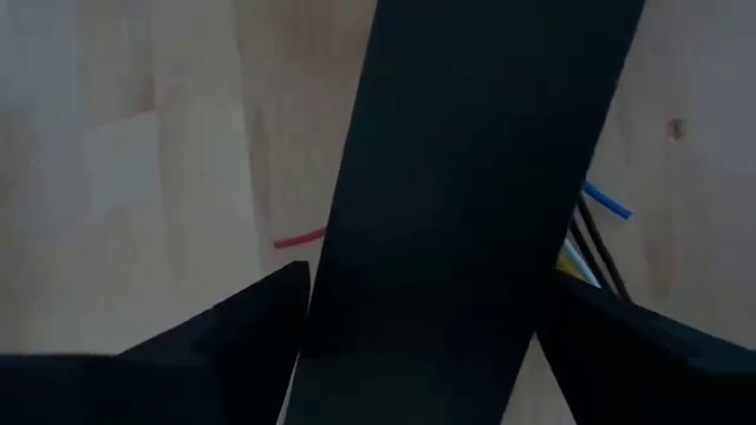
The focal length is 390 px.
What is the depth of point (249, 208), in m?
0.161
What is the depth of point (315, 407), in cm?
9.2
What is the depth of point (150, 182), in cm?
17.6
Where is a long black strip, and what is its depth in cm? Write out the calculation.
Pixel: (491, 72)
Opposite edges: (338, 182), (563, 234)
Apparent size = √((563 - 338)² + (234 - 182)²) = 231 px
Physical size ≈ 4.8 cm
Distance from the camera = focal length × physical size / apparent size = 390 × 4.8 / 231 = 8.1 cm
